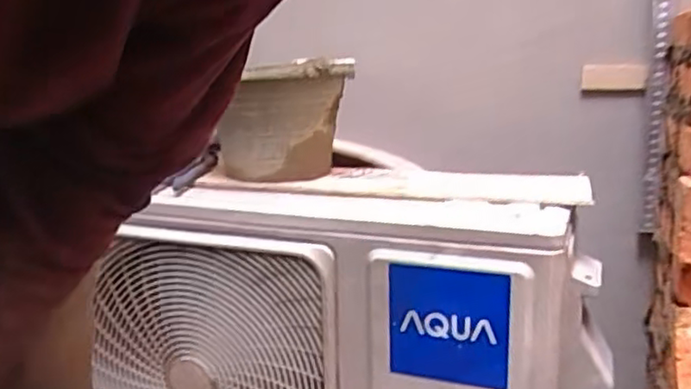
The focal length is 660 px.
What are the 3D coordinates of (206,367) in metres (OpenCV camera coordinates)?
(-0.198, 0.247, 0.945)

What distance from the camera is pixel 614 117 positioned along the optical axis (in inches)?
41.38

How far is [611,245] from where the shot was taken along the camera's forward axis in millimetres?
1094

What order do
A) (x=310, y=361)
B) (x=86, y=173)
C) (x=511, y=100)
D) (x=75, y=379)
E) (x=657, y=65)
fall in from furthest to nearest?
(x=511, y=100)
(x=657, y=65)
(x=310, y=361)
(x=75, y=379)
(x=86, y=173)

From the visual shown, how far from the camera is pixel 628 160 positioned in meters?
1.052

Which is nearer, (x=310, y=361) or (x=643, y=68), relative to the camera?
(x=310, y=361)

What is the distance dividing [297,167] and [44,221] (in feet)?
2.078

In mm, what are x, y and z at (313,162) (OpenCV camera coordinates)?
(-47, -47, 984)

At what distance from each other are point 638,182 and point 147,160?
2.961ft

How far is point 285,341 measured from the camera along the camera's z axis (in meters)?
0.898

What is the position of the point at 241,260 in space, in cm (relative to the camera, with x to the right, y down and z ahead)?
(-13.9, 8.8, 88.4)

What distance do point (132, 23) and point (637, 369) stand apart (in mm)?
1094

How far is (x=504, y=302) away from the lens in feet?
2.514

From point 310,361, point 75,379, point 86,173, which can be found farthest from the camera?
point 310,361

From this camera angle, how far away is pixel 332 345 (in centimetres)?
87.1

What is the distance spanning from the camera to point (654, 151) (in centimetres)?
102.7

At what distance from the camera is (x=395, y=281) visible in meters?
0.812

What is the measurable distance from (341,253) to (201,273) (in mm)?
204

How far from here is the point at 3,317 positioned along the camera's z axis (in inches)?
14.04

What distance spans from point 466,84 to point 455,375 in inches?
21.24

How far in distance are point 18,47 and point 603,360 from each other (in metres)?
0.797

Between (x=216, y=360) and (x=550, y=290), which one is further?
(x=216, y=360)

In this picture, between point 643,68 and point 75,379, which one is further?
point 643,68
